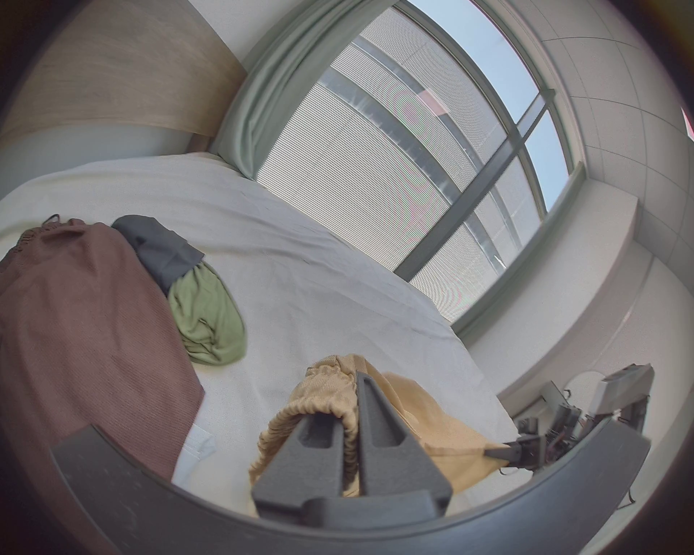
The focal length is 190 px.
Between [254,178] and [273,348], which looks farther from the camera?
[254,178]

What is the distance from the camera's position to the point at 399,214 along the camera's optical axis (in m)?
1.30

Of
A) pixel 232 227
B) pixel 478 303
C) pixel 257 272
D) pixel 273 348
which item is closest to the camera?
pixel 273 348

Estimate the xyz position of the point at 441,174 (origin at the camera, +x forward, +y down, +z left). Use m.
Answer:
(1.187, -0.766, -0.699)

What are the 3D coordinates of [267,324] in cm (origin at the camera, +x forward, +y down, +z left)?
(29.1, 7.6, 13.1)

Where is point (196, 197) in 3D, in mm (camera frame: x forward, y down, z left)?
(394, -215, 401)

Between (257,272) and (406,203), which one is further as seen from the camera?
(406,203)

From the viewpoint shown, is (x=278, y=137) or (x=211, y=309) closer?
(x=211, y=309)

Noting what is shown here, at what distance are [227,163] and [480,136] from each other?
69.35 inches

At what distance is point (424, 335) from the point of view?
0.75 metres

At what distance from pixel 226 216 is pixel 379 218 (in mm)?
1046

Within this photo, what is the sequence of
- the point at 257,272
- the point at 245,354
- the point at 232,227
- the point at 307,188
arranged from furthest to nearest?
1. the point at 307,188
2. the point at 232,227
3. the point at 257,272
4. the point at 245,354

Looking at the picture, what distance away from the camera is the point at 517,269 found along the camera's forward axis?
149.6 centimetres

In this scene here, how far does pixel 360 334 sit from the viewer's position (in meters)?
0.45

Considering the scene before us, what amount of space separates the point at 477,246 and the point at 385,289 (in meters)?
1.19

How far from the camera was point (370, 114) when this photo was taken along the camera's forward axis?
2.939ft

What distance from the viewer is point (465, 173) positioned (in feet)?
3.96

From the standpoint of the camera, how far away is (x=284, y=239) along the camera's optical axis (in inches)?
22.53

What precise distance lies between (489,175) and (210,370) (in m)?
1.84

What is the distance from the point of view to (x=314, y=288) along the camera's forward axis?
0.47m

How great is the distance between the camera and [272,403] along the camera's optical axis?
197 millimetres

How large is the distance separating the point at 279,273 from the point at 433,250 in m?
1.27

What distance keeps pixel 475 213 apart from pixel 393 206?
0.71 metres
